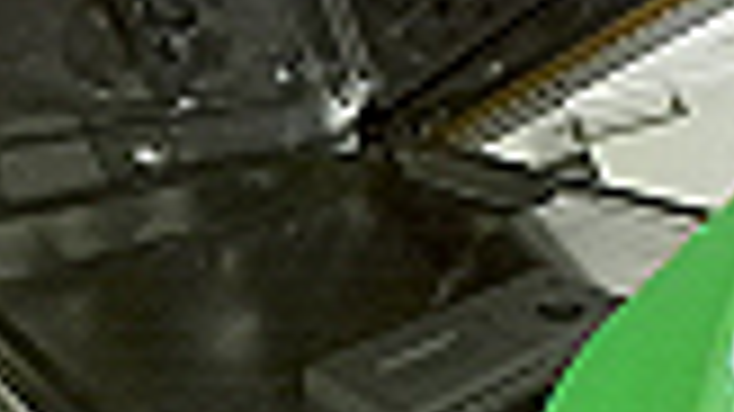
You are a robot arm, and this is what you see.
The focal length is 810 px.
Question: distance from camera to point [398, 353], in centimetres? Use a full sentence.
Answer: From where the picture was taken, point [398, 353] is about 43.6cm away.

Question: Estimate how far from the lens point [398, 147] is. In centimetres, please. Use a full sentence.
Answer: From where the picture was taken, point [398, 147] is about 91.5cm away.

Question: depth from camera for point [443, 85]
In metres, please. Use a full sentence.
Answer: Measured from the camera, point [443, 85] is 0.917m away.

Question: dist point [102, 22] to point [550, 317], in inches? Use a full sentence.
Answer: Going straight from point [102, 22] to point [550, 317] covers 23.8in.

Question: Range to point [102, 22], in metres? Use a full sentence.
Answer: Point [102, 22] appears at a camera distance of 0.866m.

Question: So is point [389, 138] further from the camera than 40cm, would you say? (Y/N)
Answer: Y

